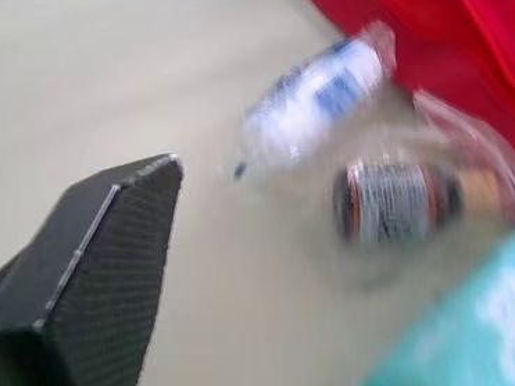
How wide must the gripper open to fit around the plastic packet at (299, 114) (millimetres)?
Answer: 32 mm
What's the z-distance of the plastic packet at (299, 114) from the camera (millimetres)?
Answer: 220 mm
